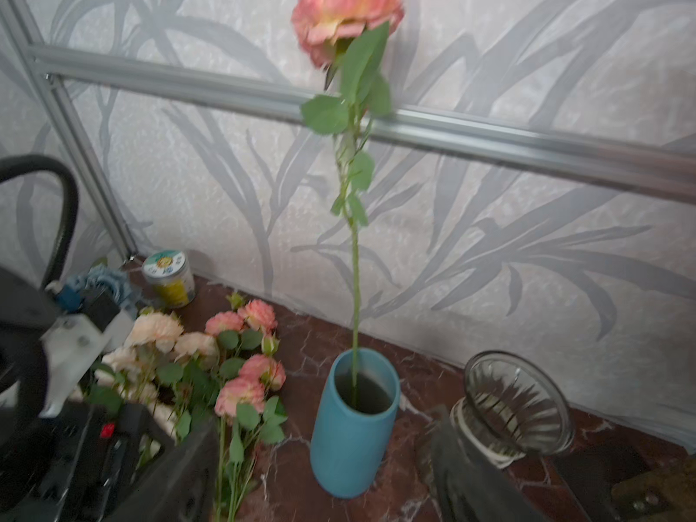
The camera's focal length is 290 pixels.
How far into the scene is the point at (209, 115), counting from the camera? Roughly 44.8cm.
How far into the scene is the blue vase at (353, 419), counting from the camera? Roughly 27.0cm.
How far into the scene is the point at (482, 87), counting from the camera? Roughly 34.1cm.
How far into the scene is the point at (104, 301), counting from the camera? Roughly 23.1cm.
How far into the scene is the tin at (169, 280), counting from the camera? Roughly 53.8cm.
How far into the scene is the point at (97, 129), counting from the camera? Roughly 52.4cm.
